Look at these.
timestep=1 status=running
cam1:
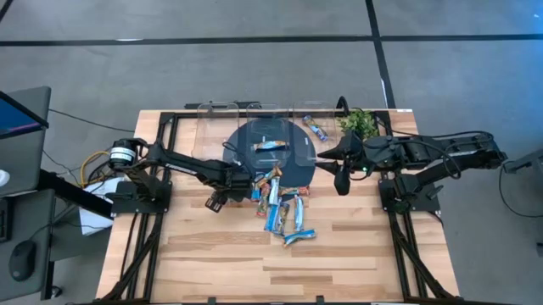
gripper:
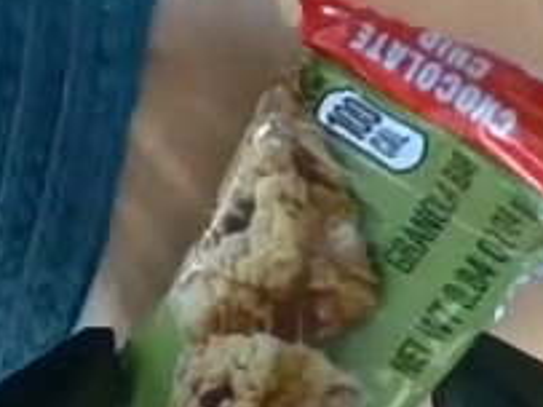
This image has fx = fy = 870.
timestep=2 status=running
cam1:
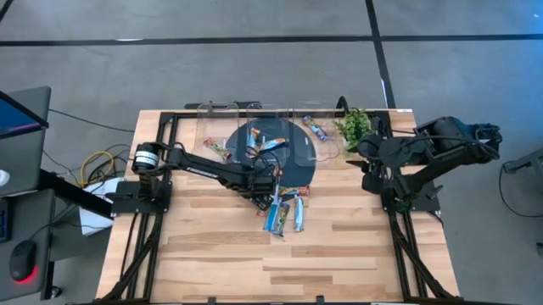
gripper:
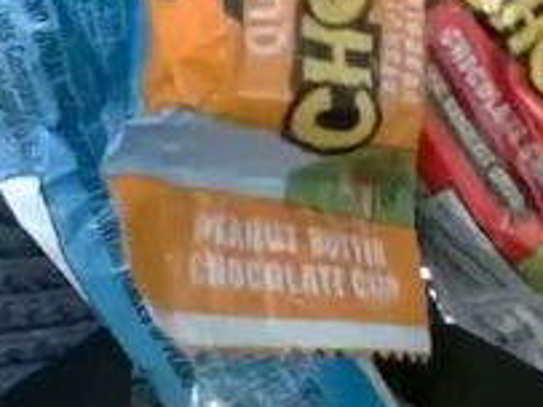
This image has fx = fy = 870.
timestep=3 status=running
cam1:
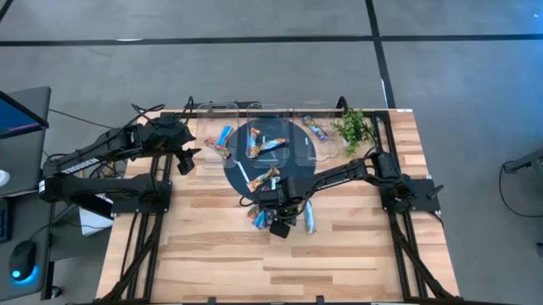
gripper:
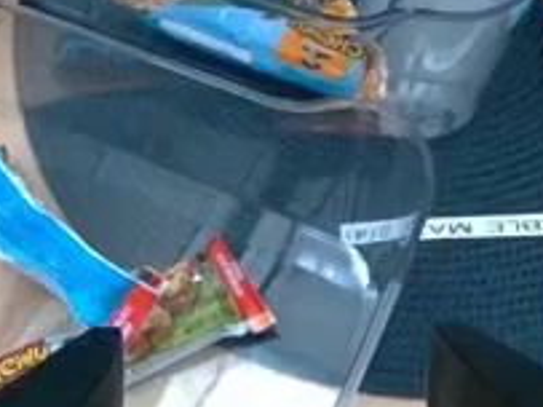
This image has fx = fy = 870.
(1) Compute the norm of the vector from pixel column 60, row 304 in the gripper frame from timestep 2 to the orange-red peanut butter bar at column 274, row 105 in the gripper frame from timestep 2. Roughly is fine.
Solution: Approx. 5 cm
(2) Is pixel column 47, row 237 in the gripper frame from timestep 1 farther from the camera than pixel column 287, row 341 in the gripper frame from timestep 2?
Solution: Yes
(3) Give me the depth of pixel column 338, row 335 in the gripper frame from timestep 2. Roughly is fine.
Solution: Approx. 8 cm
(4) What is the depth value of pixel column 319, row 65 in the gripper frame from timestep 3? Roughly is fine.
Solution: Approx. 36 cm
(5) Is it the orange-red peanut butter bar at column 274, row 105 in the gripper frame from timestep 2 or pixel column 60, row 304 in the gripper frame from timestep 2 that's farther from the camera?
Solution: Pixel column 60, row 304 in the gripper frame from timestep 2
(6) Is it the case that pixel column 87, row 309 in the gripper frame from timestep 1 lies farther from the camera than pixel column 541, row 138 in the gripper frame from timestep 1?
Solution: Yes
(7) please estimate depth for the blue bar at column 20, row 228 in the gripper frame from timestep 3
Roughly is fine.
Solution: Approx. 34 cm
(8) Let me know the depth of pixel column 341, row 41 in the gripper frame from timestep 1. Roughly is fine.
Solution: Approx. 9 cm
